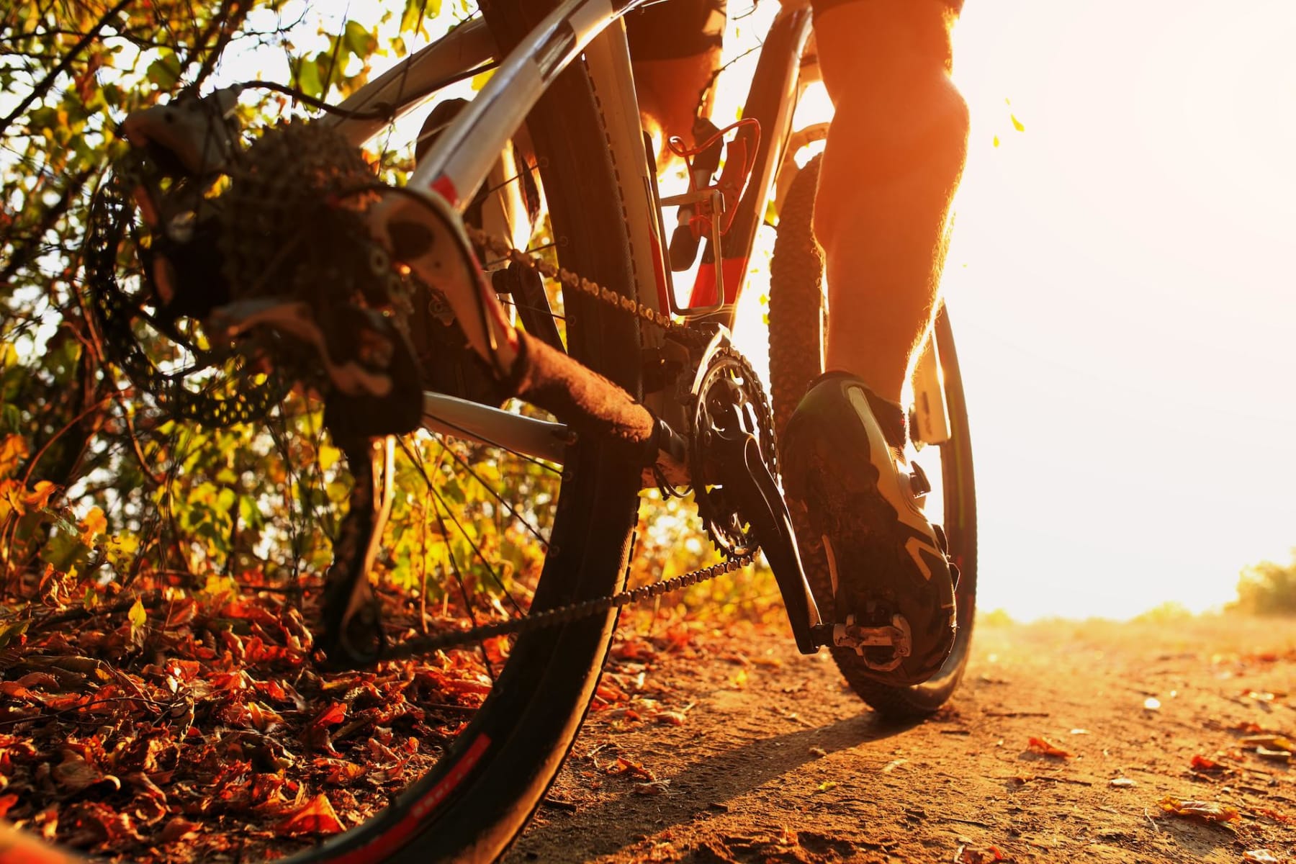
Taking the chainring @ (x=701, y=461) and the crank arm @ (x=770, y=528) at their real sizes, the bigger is the crank arm.
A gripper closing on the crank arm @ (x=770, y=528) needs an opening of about 2.9 centimetres.
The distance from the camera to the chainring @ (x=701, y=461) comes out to 89.3 centimetres.
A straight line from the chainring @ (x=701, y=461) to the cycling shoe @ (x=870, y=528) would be 14.2 centimetres long.
